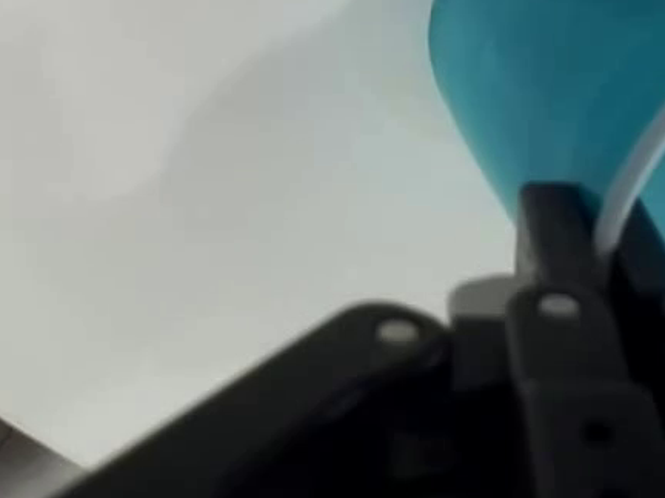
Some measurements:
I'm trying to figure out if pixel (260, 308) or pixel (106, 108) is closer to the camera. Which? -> Pixel (106, 108).
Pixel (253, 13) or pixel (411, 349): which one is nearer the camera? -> Pixel (411, 349).
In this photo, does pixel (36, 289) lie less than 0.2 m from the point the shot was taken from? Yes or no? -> No.
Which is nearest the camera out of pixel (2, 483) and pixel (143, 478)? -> Pixel (143, 478).
